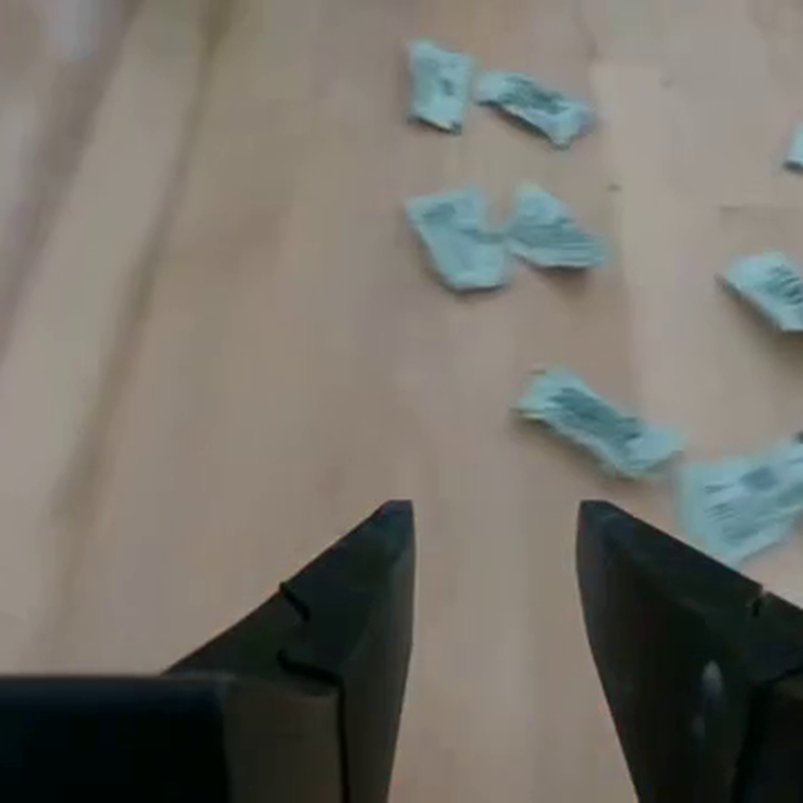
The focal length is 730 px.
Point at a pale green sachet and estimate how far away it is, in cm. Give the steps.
Position in the image: (630, 444)
Opposite edges: (529, 386), (660, 463)
Size in pixels = sqrt((660 - 529)^2 + (463 - 386)^2) = 152 px
True size: about 5.2 cm
Depth = focal length * true size / size in pixels = 730 * 5.2 / 152 = 25.0 cm
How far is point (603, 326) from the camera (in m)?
0.28
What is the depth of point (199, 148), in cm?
32.1
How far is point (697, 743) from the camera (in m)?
0.07
